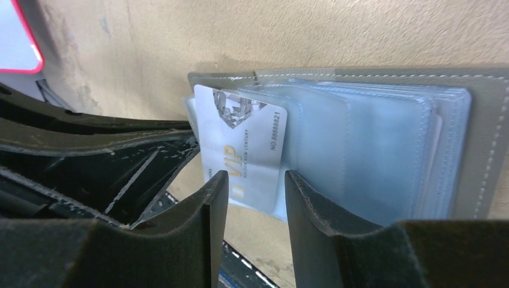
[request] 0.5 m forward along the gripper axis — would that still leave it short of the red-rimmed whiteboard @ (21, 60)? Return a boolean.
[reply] False
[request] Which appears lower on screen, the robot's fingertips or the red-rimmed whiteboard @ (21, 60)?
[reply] The robot's fingertips
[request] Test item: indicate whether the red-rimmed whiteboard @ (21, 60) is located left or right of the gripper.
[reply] Left
